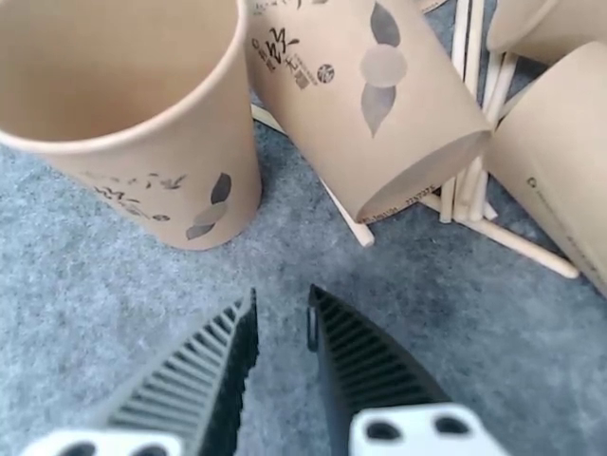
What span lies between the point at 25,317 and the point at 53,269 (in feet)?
0.066

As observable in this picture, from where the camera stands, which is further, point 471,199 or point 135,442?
point 471,199

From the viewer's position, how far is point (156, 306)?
159 millimetres

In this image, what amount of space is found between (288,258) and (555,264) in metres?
0.094

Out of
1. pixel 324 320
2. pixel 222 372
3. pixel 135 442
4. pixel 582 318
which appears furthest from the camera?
pixel 582 318

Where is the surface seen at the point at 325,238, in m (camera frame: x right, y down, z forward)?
(0.009, 0.003, 0.163)

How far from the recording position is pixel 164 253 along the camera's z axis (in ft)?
0.546

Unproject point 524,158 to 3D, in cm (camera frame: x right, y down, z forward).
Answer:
(6.8, -2.2, 13.2)

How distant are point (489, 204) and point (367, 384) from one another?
0.102m

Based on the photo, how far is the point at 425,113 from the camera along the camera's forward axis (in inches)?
4.55

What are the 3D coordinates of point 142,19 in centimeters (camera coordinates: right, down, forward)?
(-4.9, -6.5, 13.4)

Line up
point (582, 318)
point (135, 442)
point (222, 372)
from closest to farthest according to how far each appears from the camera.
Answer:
point (135, 442), point (222, 372), point (582, 318)

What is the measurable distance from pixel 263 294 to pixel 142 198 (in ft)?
0.195

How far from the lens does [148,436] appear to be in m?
0.072

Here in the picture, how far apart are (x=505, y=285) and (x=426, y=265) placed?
2.7cm

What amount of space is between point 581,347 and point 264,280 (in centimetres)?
11.0

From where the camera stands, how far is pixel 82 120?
13.8cm

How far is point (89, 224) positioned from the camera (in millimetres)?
174

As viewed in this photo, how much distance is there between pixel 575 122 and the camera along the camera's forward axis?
0.391 ft

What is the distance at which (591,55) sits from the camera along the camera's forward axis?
12.3cm

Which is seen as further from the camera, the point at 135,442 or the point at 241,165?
the point at 241,165

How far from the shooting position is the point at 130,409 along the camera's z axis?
3.25 inches
